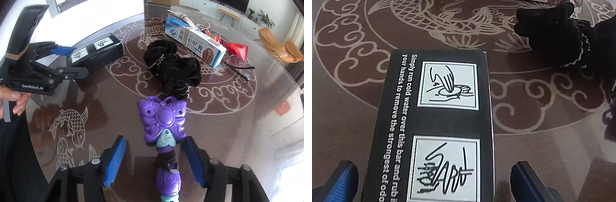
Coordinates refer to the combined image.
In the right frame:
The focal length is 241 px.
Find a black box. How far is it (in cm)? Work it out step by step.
Position in the image: (434, 139)
Endpoints: (373, 136), (492, 143)
Size in the image = √((492 - 373)² + (143 - 136)²) = 119 px
Physical size ≈ 5.7 cm
Distance = focal length × physical size / size in the image = 241 × 5.7 / 119 = 11.5 cm
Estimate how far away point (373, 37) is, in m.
0.202
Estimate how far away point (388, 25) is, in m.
0.210
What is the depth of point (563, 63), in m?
0.166
